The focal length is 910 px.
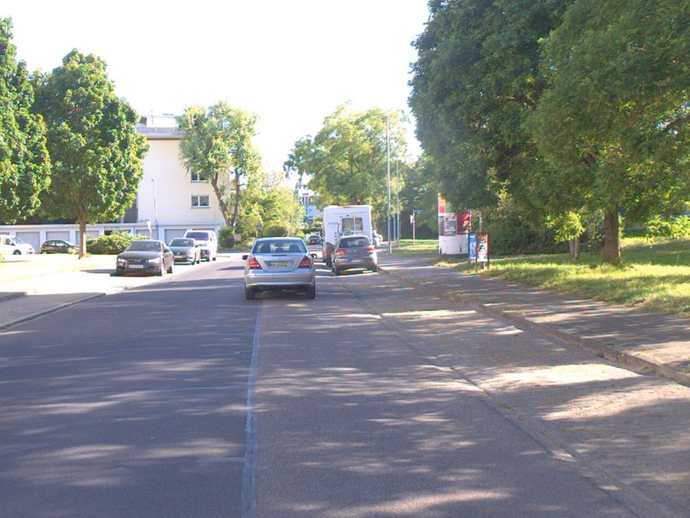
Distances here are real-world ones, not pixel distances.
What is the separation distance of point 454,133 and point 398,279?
838cm

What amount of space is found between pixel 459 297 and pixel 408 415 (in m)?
12.6

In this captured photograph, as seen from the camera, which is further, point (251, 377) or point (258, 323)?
point (258, 323)

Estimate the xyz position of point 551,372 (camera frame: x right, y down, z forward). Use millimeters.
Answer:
(2306, 1205, 10498)

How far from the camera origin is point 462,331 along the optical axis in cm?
1468

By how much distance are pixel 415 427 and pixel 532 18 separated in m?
15.8

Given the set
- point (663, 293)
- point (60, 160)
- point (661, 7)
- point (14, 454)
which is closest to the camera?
point (14, 454)

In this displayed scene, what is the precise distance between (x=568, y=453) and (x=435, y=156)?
60.8ft

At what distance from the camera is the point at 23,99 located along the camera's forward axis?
43.1 m

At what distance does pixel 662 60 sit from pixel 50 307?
14126 millimetres

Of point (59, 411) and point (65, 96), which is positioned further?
point (65, 96)

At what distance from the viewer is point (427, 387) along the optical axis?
377 inches

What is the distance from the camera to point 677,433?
7.25 metres

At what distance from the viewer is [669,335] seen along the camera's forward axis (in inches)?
476

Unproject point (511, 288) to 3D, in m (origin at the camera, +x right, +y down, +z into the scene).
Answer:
(3.95, 0.66, 22.02)

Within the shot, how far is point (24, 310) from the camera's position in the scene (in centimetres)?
2036

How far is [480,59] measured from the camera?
898 inches

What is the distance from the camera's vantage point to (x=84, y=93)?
49.0 metres

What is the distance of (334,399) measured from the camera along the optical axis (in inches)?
351

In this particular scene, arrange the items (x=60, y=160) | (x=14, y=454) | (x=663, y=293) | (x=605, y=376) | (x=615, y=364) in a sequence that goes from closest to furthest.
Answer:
(x=14, y=454), (x=605, y=376), (x=615, y=364), (x=663, y=293), (x=60, y=160)

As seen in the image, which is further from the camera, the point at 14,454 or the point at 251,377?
the point at 251,377

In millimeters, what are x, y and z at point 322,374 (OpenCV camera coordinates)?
(-256, 1239, 10352)

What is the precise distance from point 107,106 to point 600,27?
3793cm
